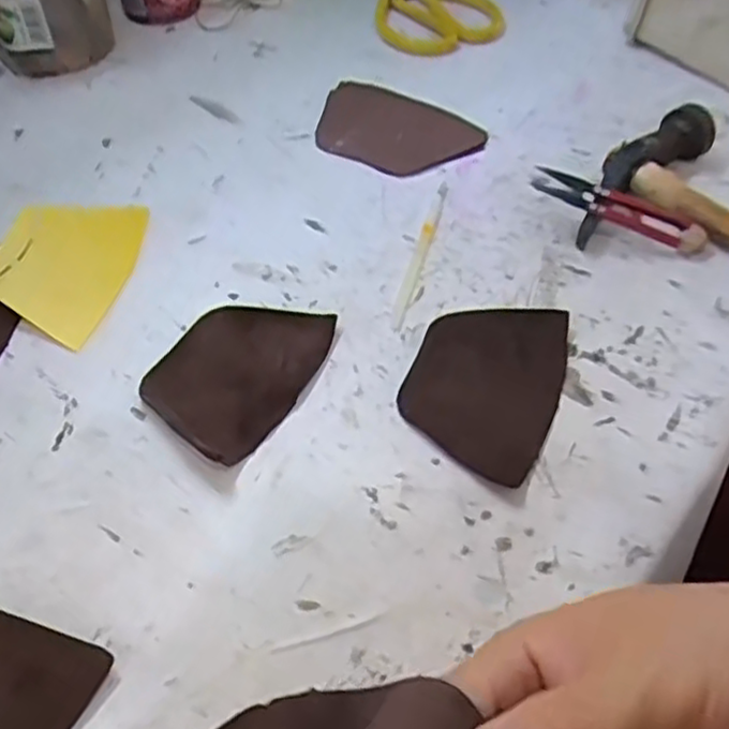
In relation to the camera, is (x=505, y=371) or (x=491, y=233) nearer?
(x=505, y=371)

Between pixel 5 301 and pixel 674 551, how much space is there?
35.4 centimetres

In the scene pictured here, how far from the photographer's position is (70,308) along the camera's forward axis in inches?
15.86

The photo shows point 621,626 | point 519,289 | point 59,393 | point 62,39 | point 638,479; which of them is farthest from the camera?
point 62,39

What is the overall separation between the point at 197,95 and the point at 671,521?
0.433 metres

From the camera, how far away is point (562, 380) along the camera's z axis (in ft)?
1.222

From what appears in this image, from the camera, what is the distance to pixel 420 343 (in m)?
0.391

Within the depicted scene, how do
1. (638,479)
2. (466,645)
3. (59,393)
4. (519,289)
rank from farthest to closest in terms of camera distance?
(519,289), (59,393), (638,479), (466,645)

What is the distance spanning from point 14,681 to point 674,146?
0.463m

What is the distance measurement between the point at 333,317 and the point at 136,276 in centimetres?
12.1

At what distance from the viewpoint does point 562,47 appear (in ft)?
1.916

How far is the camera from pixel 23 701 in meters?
0.275

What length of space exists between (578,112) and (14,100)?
0.408 m

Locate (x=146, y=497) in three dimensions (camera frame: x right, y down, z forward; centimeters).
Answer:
(-9.8, 6.0, 33.4)

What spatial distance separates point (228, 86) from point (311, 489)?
0.351m

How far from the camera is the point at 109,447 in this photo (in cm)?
35.0

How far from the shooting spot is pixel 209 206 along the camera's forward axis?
46.5 cm

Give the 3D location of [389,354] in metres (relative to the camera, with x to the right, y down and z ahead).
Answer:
(0.013, -0.005, 0.387)

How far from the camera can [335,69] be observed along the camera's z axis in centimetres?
56.9

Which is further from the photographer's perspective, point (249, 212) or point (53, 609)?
point (249, 212)

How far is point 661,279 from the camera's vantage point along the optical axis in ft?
1.374

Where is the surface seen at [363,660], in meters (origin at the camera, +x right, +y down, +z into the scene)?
(0.000, 0.114, 0.287)

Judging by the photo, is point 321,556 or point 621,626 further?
point 321,556
